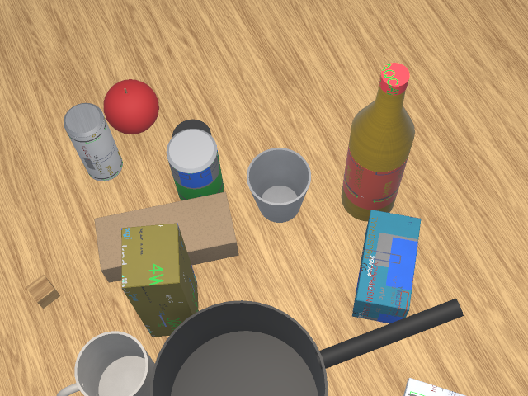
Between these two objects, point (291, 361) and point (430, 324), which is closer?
point (430, 324)

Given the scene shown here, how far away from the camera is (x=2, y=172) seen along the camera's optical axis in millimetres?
1099

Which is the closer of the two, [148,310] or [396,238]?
[148,310]

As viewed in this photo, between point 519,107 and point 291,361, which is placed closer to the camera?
point 291,361

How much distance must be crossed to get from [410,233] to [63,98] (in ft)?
1.86

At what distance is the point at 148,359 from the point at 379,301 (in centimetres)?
28.8

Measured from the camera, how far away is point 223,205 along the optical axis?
3.312 ft

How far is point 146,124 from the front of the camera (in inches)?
42.60

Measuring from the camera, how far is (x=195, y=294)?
96.7 cm

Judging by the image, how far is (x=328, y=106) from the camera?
1131mm

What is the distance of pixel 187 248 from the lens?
0.98 meters

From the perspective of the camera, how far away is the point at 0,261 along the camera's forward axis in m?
1.04

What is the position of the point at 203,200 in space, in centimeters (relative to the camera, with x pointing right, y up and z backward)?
(-8.2, -0.4, -101.3)

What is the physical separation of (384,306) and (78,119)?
45.9 cm

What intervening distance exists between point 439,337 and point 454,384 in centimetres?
6.1

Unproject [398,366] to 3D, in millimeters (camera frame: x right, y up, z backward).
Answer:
(173, -216, -959)

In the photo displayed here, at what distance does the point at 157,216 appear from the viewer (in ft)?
3.30
